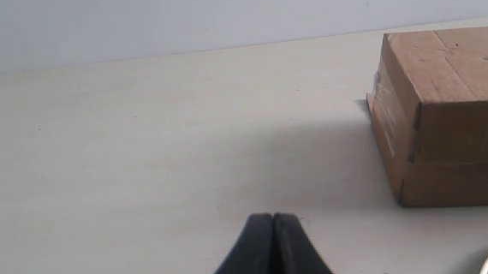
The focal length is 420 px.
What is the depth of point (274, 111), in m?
0.513
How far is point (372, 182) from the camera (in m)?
0.395
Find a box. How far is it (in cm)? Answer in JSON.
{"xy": [467, 126], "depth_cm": 30.8}
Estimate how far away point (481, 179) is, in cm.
33.8
